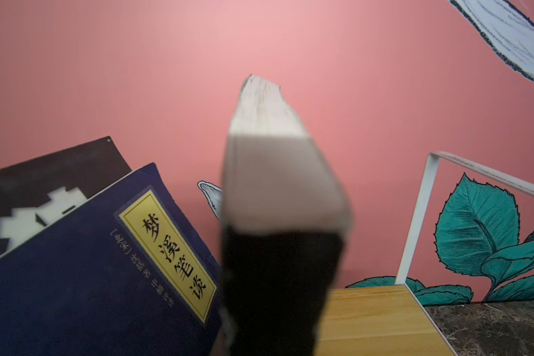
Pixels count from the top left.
Should the yellow label at <146, 219> go down or up in the frame in order to reach the blue book at <94, 305>?
down
Keeping the camera still, which direction would the yellow label at <146, 219> have to move to be centred left-to-right in the image? Answer left or right.
right
